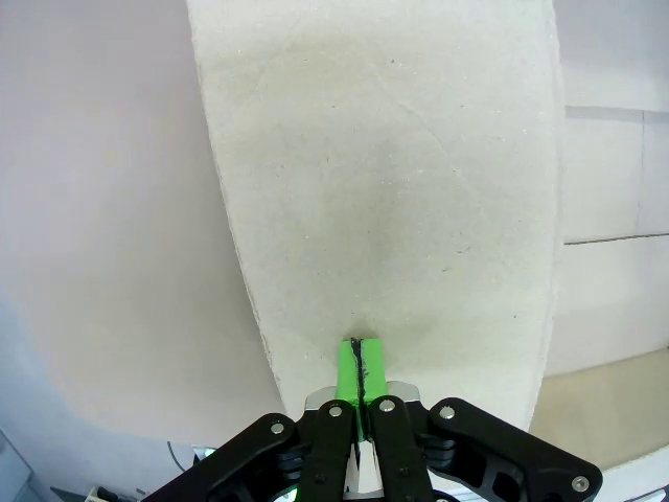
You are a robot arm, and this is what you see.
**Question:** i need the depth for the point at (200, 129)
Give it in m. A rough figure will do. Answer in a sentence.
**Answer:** From the viewpoint of this photo, the point at (200, 129) is 0.22m away.

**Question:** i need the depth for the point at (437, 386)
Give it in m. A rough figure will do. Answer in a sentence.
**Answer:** From the viewpoint of this photo, the point at (437, 386) is 0.16m away.

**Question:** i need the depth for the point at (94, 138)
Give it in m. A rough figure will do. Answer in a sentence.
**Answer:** From the viewpoint of this photo, the point at (94, 138) is 0.23m away.

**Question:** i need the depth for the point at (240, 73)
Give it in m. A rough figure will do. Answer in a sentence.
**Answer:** From the viewpoint of this photo, the point at (240, 73) is 0.12m away.

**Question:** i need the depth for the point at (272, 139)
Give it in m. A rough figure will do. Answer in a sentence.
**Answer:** From the viewpoint of this photo, the point at (272, 139) is 0.13m away.

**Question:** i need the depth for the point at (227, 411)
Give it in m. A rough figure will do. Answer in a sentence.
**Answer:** From the viewpoint of this photo, the point at (227, 411) is 0.32m away.

